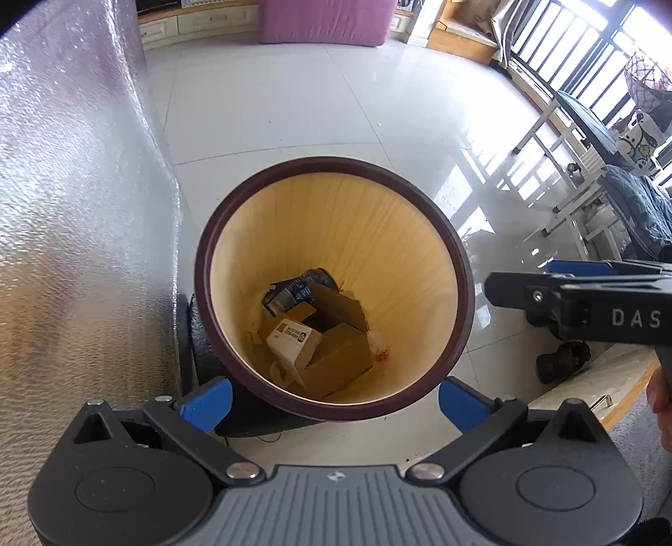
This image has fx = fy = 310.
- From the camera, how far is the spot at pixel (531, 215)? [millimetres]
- Estimated at 1088 mm.
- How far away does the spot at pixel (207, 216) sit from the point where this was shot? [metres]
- About 0.810 m from the camera.
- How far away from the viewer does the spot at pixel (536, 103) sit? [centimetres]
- 155.3 cm, roughly.
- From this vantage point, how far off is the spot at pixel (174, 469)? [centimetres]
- Its depth is about 5.6 cm.
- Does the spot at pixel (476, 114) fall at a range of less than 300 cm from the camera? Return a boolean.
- True
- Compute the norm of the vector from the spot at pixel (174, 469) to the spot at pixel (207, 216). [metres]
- About 0.872 m apart.
